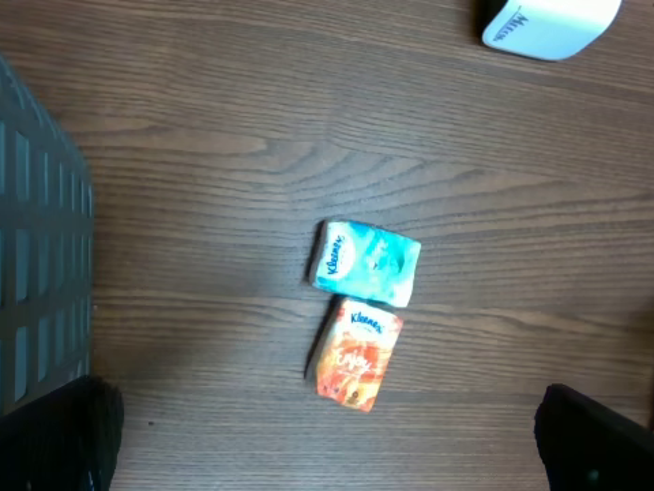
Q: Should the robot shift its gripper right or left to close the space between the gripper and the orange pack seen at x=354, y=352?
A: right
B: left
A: A
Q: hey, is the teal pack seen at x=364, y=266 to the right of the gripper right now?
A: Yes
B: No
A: A
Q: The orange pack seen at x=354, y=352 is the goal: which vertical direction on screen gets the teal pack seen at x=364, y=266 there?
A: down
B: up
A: A
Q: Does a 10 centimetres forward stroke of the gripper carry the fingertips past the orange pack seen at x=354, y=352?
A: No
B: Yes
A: A
